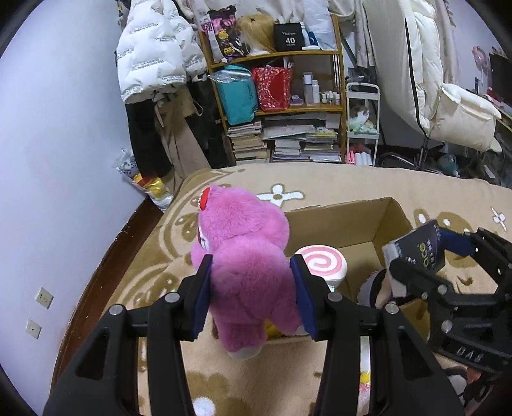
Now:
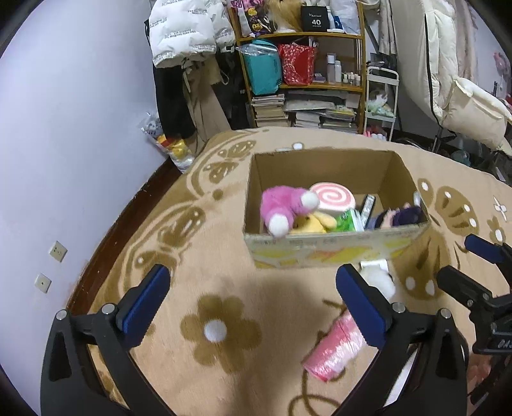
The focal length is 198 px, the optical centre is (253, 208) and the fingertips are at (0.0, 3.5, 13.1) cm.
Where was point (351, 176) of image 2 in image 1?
[341, 231]
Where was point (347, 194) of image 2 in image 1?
[337, 258]
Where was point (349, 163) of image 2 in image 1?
[339, 219]
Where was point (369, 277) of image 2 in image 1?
[362, 358]
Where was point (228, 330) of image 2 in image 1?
[216, 407]
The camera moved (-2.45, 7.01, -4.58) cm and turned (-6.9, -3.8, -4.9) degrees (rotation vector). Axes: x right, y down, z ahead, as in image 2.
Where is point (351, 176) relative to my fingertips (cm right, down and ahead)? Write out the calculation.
In image 1: (341, 231)
Lens distortion: too large to triangulate
Depth ≈ 31.2 cm
Right of the camera ≈ 17.2 cm
Down from the camera ≈ -5.7 cm
Offset = (right, down, depth) − fingertips = (17.2, -5.7, 31.2) − (0.0, 3.5, 13.1) = (17.2, -9.2, 18.1) cm
Would the fingertips close on that exact spot? no
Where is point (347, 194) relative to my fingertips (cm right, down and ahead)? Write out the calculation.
In image 1: (337, 258)
Lens distortion: too large to triangulate
Depth ≈ 29.0 cm
Right of the camera ≈ 14.9 cm
Down from the camera ≈ -2.3 cm
Offset = (right, down, depth) − fingertips = (14.9, -2.3, 29.0) − (0.0, 3.5, 13.1) = (14.9, -5.8, 15.9) cm
Would the fingertips close on that exact spot? no
